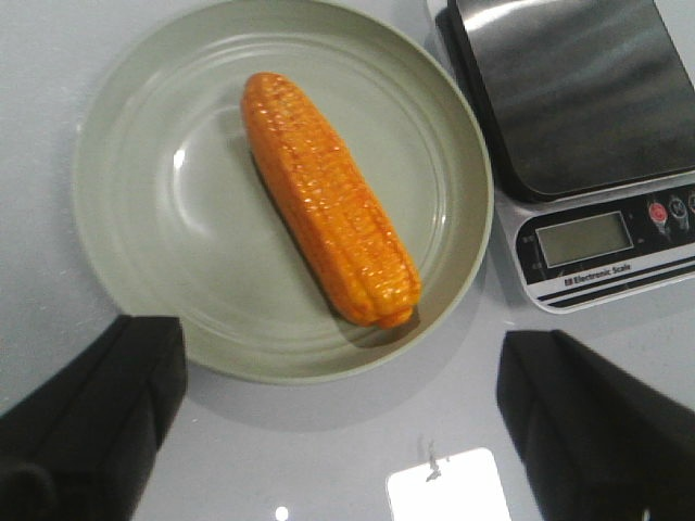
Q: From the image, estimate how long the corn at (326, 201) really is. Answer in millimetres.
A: 136 millimeters
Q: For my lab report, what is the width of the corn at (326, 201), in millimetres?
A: 42 millimeters
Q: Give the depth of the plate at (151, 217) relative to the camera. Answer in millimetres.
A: 253 millimeters
